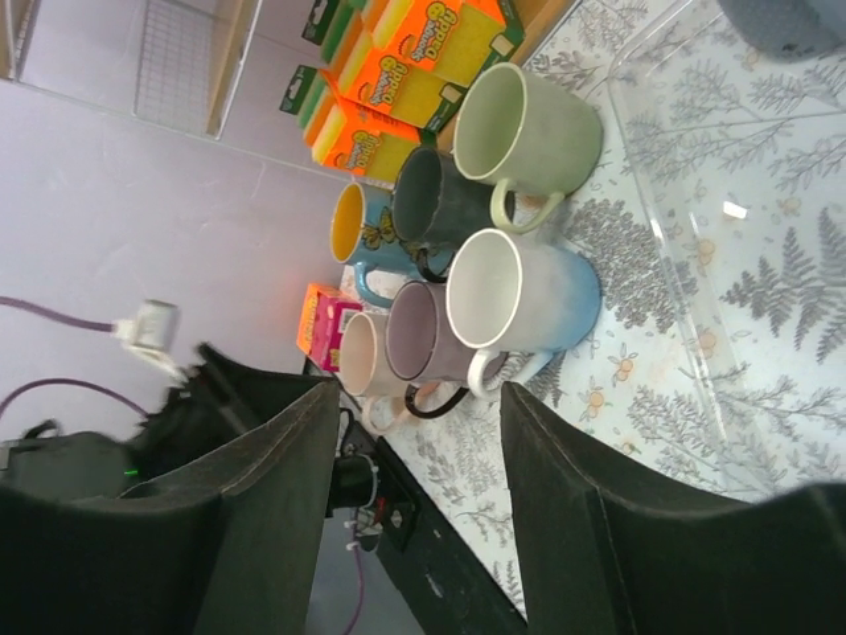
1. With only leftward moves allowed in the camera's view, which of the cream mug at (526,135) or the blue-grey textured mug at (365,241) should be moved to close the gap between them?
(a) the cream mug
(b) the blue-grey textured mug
a
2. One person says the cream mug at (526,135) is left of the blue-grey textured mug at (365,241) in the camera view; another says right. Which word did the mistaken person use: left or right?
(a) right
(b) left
b
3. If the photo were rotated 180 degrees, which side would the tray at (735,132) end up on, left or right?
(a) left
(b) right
a
